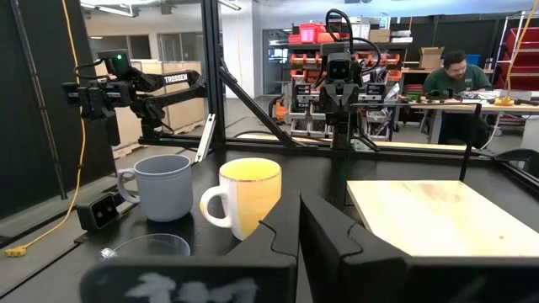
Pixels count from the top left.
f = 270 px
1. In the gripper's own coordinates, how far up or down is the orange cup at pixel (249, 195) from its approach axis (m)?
Down 0.118 m
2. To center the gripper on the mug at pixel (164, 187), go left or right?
Left
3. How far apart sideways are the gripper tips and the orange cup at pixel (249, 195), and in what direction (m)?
Left 0.037 m
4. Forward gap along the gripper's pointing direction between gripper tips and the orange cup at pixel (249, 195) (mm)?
210 mm
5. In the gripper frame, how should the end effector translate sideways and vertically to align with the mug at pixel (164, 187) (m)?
Left 0.170 m, down 0.137 m
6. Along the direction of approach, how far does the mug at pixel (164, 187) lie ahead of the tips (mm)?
269 mm
